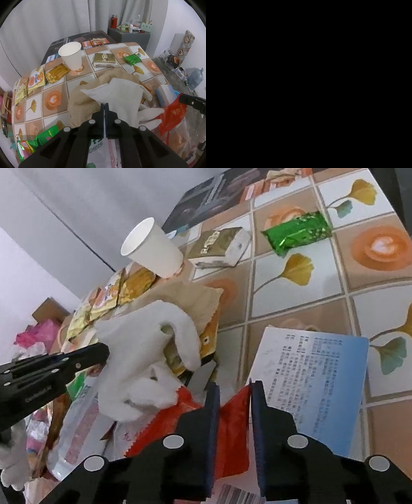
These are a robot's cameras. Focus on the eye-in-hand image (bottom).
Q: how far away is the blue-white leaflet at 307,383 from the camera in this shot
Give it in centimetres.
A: It's roughly 13.9cm from the lens.
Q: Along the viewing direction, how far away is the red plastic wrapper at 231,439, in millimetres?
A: Approximately 122mm.
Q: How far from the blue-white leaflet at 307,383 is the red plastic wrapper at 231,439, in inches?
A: It's about 2.1in.
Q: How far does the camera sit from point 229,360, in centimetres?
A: 22.7cm or so.
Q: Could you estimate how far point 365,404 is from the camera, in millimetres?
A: Somewhere near 140mm.
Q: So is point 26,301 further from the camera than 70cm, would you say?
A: Yes.
